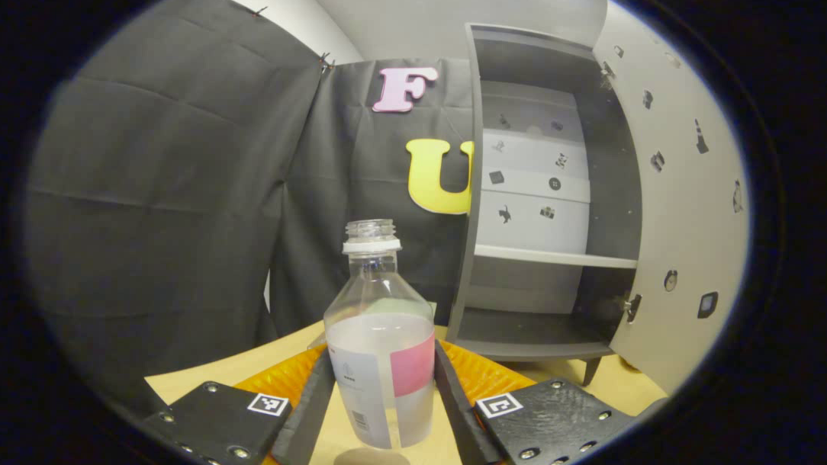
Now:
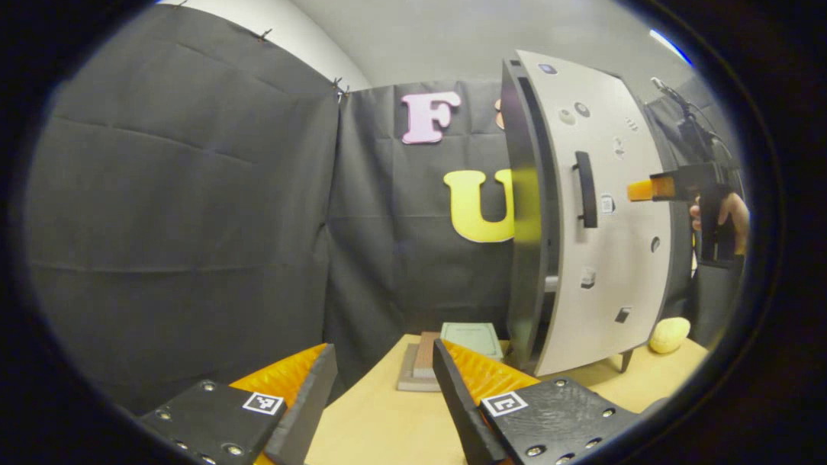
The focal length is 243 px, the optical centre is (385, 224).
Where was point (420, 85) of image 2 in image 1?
[401, 61]
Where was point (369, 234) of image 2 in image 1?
[324, 195]
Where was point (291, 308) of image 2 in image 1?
[236, 261]
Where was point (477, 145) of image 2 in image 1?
[447, 117]
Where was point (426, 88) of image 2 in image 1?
[407, 63]
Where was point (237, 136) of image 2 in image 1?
[212, 92]
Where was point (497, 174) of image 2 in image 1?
[463, 145]
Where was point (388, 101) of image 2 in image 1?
[368, 73]
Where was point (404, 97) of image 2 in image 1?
[383, 71]
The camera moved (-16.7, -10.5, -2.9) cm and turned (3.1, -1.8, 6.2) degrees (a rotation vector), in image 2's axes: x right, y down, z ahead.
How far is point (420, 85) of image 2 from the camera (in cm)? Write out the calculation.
Match in image 1: (401, 61)
Lens distortion: too large to triangulate
Depth by eye ~ 113.0 cm
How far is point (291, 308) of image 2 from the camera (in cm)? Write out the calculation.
Match in image 1: (236, 261)
Lens distortion: too large to triangulate
Depth by eye ~ 85.8 cm
